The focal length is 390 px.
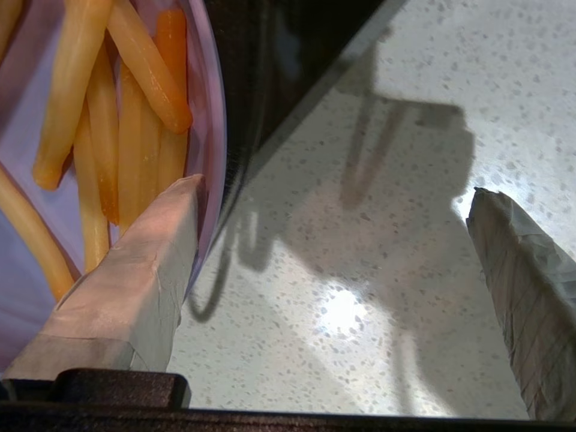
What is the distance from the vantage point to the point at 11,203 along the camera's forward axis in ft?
0.564

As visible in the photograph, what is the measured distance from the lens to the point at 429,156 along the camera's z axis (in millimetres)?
183

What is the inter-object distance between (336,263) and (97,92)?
14.0 cm

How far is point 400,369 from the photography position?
0.219 metres

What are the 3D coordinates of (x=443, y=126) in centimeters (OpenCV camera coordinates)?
(7.2, -4.2, 17.7)

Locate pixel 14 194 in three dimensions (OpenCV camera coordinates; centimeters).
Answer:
(-12.1, -0.9, 17.3)

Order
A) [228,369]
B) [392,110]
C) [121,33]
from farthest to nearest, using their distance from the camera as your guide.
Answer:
[228,369]
[392,110]
[121,33]

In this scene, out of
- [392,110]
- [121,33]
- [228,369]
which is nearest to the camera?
[121,33]

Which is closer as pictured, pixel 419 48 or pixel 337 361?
pixel 419 48

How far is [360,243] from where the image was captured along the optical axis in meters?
0.208

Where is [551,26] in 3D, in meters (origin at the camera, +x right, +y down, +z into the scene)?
(0.109, -0.078, 0.153)

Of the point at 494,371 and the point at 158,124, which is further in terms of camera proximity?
the point at 494,371

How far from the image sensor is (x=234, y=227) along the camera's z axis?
0.226 meters

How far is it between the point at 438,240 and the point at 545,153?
62 millimetres

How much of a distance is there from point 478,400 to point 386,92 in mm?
176

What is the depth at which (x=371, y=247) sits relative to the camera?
0.206 meters

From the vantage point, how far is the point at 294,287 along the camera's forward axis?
0.227m

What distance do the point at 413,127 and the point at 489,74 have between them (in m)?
0.039

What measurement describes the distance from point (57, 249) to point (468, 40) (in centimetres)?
20.4

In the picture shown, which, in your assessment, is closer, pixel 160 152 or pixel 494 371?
pixel 160 152

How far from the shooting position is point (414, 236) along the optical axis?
0.197 m

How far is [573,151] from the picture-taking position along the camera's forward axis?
163mm

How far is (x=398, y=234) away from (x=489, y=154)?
58mm
